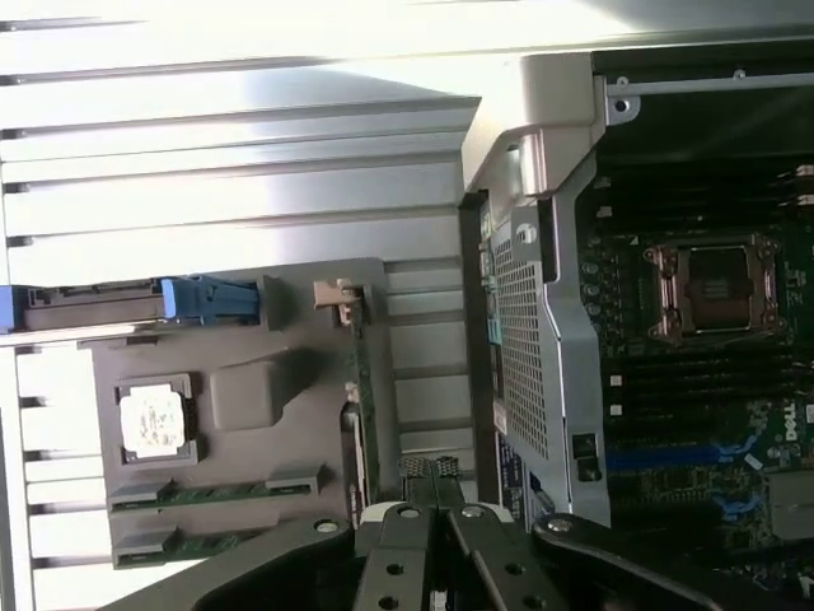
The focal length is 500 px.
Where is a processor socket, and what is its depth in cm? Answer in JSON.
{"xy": [716, 283], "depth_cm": 35.5}
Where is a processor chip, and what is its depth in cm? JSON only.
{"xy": [154, 432], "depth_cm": 34.7}
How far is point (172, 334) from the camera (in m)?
0.360
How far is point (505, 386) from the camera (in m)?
0.315
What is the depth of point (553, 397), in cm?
21.6
